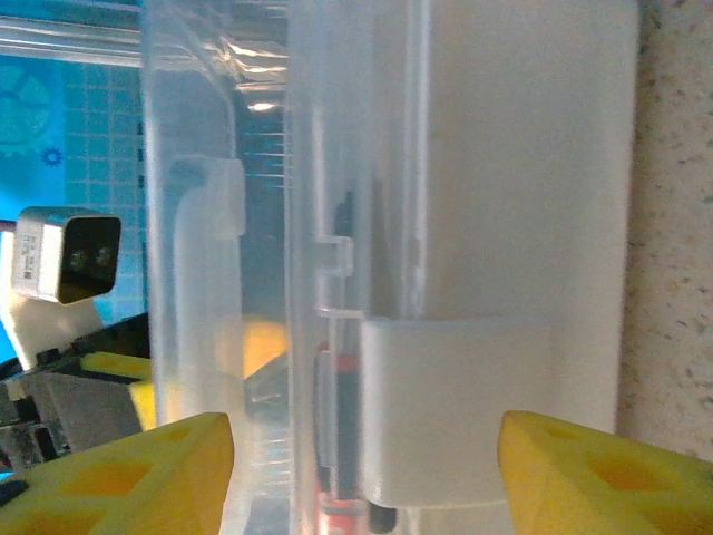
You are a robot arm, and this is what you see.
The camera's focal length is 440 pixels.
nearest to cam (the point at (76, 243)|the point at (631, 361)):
point at (631, 361)
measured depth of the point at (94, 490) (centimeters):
7
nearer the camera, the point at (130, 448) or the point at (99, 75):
point at (130, 448)
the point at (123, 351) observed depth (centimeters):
22
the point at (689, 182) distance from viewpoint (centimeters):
12
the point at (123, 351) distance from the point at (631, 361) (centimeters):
23
